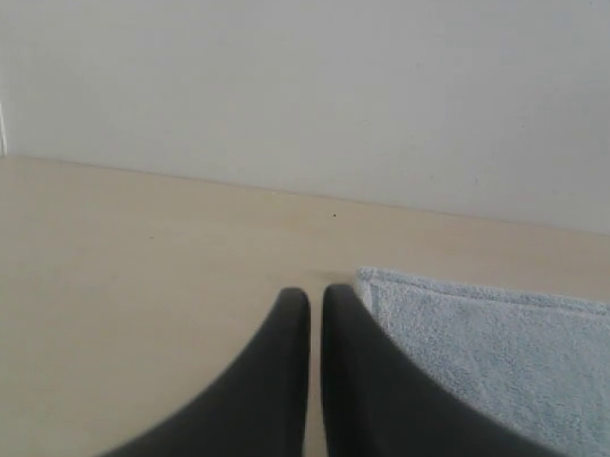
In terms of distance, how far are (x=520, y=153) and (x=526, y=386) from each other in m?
0.311

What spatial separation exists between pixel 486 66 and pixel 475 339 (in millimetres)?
301

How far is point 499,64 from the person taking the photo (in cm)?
59.4

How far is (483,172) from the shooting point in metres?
0.659

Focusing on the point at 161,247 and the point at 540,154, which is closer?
the point at 161,247

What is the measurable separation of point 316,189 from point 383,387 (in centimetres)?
61.3

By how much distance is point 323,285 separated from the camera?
518 millimetres

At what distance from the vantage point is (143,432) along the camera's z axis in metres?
0.354

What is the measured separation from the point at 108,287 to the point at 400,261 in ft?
0.923

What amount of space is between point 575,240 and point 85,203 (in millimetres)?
561

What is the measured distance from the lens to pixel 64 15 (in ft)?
1.990

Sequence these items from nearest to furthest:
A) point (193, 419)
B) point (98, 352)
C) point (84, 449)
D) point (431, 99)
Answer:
point (193, 419), point (84, 449), point (98, 352), point (431, 99)

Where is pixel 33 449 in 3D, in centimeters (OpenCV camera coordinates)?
(-15.7, 12.8, 33.6)

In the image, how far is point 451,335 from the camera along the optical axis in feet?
1.546

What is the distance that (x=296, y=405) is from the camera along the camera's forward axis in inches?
2.92

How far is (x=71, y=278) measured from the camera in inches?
19.27

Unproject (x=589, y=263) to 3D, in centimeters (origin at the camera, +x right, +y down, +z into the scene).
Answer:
(30.8, 3.8, 60.8)

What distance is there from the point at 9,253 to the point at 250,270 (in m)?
0.215

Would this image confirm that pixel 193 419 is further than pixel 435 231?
No

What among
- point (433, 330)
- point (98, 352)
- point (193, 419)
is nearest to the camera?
point (193, 419)

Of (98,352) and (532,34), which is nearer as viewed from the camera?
(98,352)

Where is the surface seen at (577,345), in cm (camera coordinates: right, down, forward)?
(23.0, 9.8, 47.5)

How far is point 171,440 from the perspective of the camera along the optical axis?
6.2 centimetres
